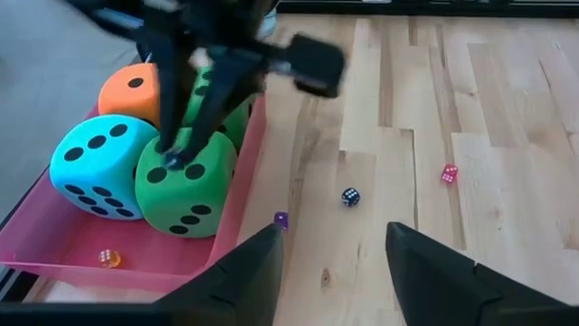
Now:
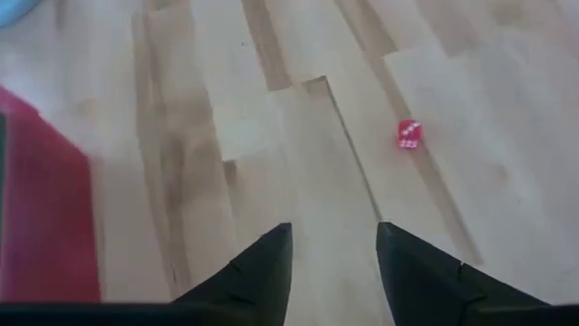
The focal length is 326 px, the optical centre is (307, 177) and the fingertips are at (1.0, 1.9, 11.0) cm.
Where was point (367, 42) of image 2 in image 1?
[445, 122]
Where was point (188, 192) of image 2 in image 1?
[315, 157]
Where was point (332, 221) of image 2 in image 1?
[390, 200]
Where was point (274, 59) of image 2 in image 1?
[387, 111]
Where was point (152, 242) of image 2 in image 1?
[286, 172]
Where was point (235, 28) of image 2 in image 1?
[371, 87]
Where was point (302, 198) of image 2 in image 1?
[377, 183]
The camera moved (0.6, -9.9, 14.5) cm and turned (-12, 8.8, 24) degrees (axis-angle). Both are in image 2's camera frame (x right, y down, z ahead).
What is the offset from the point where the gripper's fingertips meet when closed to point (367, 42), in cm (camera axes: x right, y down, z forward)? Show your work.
Match in image 1: (445, 122)
Lens distortion: small
With the camera's turn undone = (445, 122) rotated by (12, -8.8, -24) degrees = (349, 10)
Parallax in y = 10 - 42 = -32 px
Pixels from centre = 10 - 177 = -167 px
Depth = (focal length * move down - pixels from centre * move ahead) / parallax = (326 * (-9.9) - (-167) * 14.5) / (-32) = (-3227.4 - (-2421.5)) / (-32) = -805.9 / (-32) = 25.2 cm
Right of the camera = (x - centre x) * depth / focal length = (367 - 307) * 25.2 / 326 = 4.6 cm
Down from the camera = (y - centre y) * depth / focal length = (42 - 177) * 25.2 / 326 = -10.4 cm
From the fingertips = (right, down, depth) - fingertips = (4.6, -10.4, 25.2) - (1.0, 1.9, 11.0) = (3.6, -12.3, 14.2) cm
Between the fingers? no
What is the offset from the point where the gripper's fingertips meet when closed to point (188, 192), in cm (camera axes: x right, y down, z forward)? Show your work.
Match in image 1: (315, 157)
Lens distortion: small
With the camera's turn undone = (315, 157) rotated by (12, -8.8, -24) degrees = (241, 97)
Parallax in y = 97 - 192 = -95 px
Pixels from centre = 97 - 177 = -80 px
Depth = (focal length * move down - pixels from centre * move ahead) / parallax = (326 * (-9.9) - (-80) * 14.5) / (-95) = (-3227.4 - (-1160)) / (-95) = -2067.4 / (-95) = 21.8 cm
Right of the camera = (x - centre x) * depth / focal length = (188 - 307) * 21.8 / 326 = -8.0 cm
Down from the camera = (y - centre y) * depth / focal length = (192 - 177) * 21.8 / 326 = 1.0 cm
From the fingertips = (right, down, depth) - fingertips = (-8.0, 1.0, 21.8) - (1.0, 1.9, 11.0) = (-9.0, -0.9, 10.8) cm
Between the fingers? no
